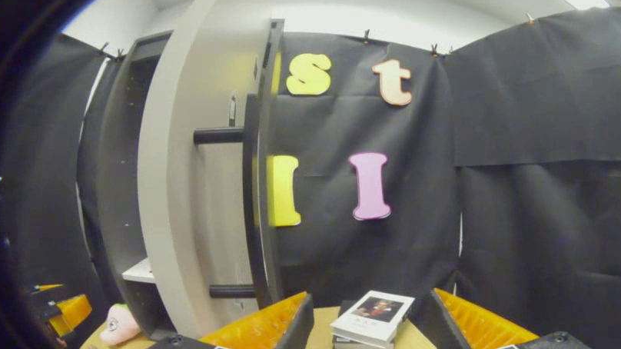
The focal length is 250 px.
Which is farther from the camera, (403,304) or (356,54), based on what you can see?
(356,54)

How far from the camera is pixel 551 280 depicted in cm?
41.1

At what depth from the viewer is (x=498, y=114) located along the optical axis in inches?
27.33

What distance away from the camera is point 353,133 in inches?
35.95

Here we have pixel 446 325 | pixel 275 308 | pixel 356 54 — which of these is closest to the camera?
pixel 446 325

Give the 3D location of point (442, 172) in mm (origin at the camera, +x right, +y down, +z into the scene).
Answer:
(535, -19, 901)

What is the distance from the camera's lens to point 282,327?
3.95 inches

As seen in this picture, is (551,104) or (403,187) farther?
(403,187)

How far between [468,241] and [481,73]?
2.688 feet

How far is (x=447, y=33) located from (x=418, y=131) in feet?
2.588

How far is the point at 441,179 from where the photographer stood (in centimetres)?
89.7

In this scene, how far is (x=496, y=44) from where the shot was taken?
64.1cm

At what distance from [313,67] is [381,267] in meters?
0.964

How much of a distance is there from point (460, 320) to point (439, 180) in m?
0.930

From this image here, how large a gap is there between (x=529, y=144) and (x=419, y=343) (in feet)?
2.643

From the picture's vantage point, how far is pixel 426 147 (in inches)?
36.28

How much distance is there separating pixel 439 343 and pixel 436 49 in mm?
1360

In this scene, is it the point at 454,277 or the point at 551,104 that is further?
the point at 454,277

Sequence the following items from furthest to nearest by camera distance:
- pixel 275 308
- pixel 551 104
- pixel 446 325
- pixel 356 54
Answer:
1. pixel 356 54
2. pixel 551 104
3. pixel 275 308
4. pixel 446 325

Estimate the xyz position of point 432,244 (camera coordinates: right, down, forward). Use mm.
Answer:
(486, 316, 863)

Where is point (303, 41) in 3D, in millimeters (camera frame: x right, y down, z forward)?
(-67, -692, 976)

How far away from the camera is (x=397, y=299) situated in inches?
23.91

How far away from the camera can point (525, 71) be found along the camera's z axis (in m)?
0.540
